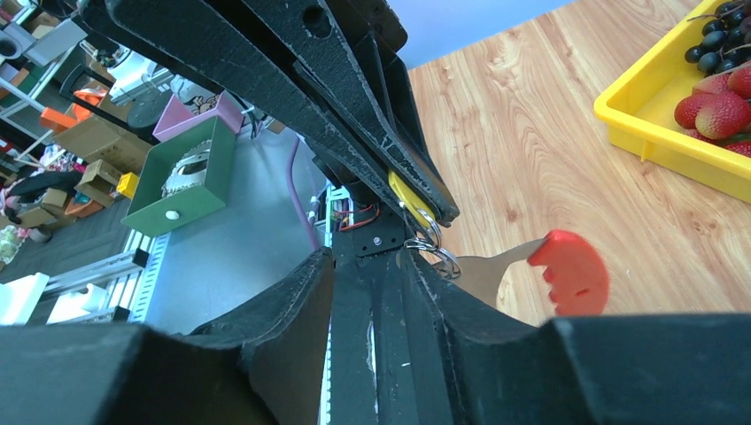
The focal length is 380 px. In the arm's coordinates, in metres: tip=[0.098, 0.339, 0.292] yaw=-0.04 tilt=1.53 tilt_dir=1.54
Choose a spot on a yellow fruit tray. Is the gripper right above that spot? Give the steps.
Yellow fruit tray: at (689, 159)
Going straight down, the gripper lands at: (483, 394)
Gap right in the image ≈ 0.232 m
Gap up in the image ≈ 0.176 m
Image right, in the arm's axes = (cos(yaw), sin(yaw)) = (cos(-0.04), sin(-0.04)) = (0.999, -0.040)
Image up, in the arm's axes = (-sin(yaw), cos(yaw)) = (0.040, 0.999)
Move = gap right × image right + gap up × image up = 0.232 × (0.999, -0.040) + 0.176 × (0.040, 0.999) = (0.239, 0.167) m
Target = tip + move = (0.098, 0.339) + (0.239, 0.167) = (0.337, 0.506) m
Length of the move = √(0.239² + 0.167²) = 0.292 m
Lined up (within 0.02 m)? 0.292 ≥ 0.02, so no
